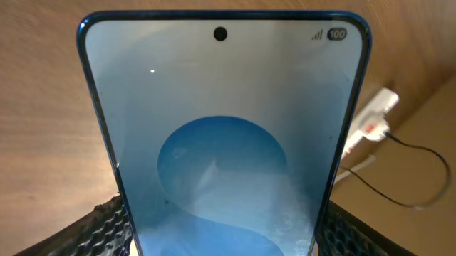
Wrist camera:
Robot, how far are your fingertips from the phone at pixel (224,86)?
around 2.1 in
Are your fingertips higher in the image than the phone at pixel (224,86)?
no
